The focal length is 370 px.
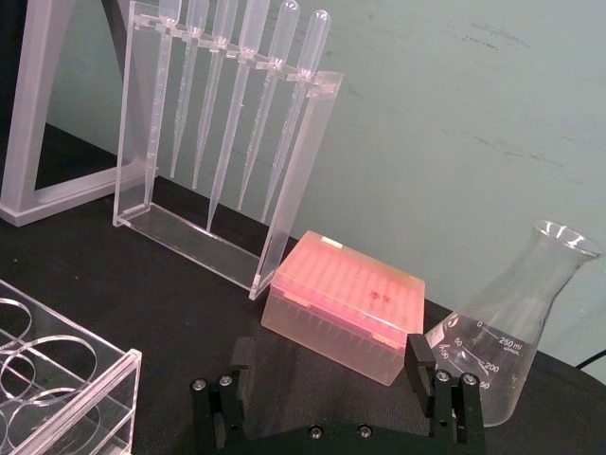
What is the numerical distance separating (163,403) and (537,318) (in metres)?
0.25

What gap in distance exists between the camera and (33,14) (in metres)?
0.26

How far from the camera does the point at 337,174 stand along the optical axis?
28.03 inches

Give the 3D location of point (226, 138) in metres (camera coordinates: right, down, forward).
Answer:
(-0.059, -0.070, 0.293)

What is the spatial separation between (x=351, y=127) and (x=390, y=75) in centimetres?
10.8

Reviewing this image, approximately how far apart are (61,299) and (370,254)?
1.905ft

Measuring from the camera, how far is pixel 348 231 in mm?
753

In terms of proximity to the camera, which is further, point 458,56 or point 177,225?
point 458,56

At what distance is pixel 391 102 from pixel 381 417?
0.51m

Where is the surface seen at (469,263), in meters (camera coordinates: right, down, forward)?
(0.314, 0.065, 0.698)

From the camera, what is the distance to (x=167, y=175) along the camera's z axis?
83.6cm

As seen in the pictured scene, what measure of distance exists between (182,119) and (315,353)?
0.709 ft

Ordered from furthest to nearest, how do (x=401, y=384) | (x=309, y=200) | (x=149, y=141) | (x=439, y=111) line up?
1. (x=309, y=200)
2. (x=439, y=111)
3. (x=149, y=141)
4. (x=401, y=384)

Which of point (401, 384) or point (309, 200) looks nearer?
point (401, 384)

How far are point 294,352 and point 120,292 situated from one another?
0.467ft

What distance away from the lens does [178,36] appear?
0.27 metres

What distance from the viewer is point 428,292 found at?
29.21 inches

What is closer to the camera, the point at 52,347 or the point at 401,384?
the point at 52,347

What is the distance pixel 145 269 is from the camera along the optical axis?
1.037 ft

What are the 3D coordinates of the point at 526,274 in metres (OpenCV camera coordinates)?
(0.153, 0.031, 0.252)

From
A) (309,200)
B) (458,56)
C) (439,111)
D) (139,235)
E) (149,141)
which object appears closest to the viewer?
(149,141)

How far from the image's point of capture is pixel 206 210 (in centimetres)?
42.9

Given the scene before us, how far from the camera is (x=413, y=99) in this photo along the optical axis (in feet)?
2.01
